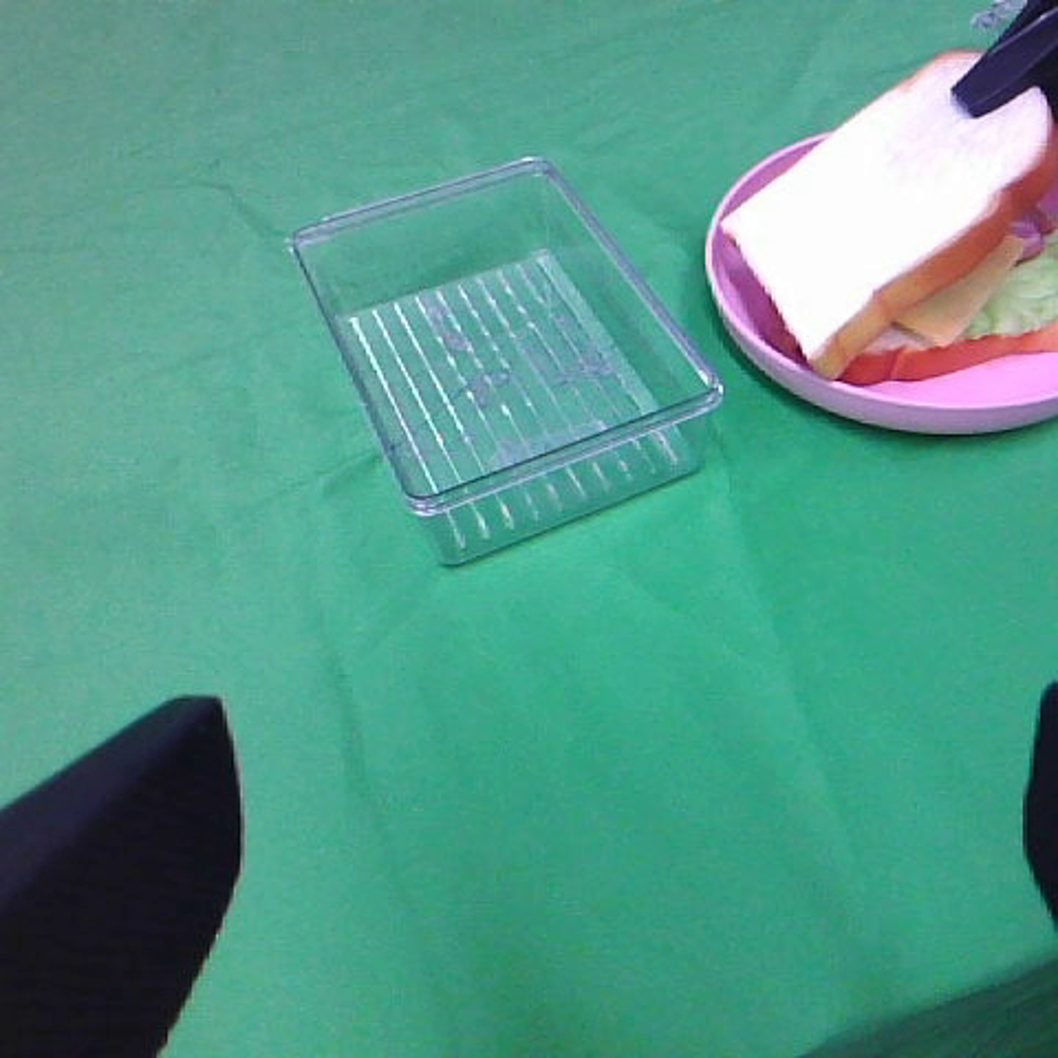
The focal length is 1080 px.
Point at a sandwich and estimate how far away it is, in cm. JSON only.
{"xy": [907, 258], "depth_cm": 46.0}
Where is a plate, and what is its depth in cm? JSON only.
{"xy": [1015, 391], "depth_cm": 48.4}
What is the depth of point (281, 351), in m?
0.529
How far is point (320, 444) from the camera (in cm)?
48.8
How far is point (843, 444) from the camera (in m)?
0.476
